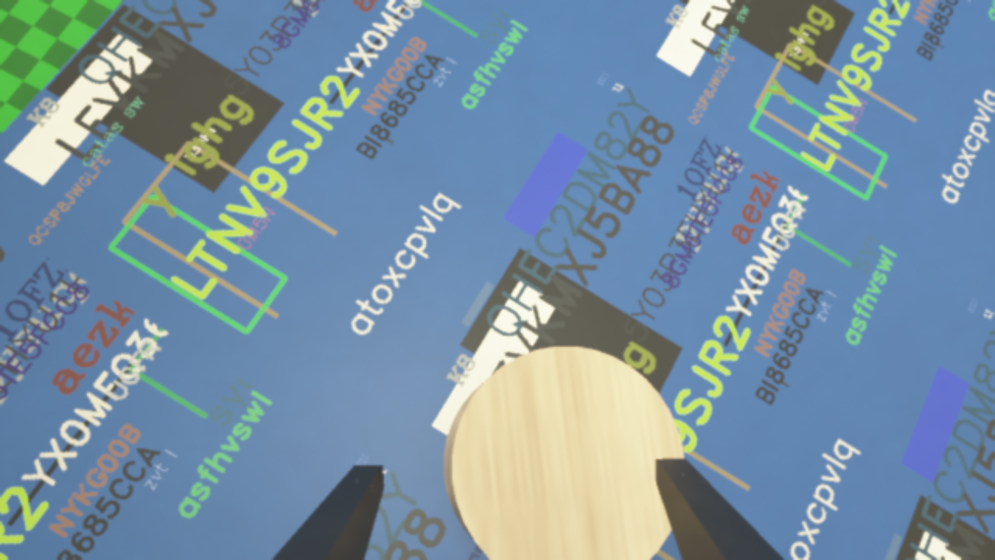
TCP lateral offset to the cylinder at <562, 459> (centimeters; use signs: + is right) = 1
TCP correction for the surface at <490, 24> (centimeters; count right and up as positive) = [-1, 12]
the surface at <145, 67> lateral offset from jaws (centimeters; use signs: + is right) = -12
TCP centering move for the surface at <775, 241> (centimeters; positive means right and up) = [9, 4]
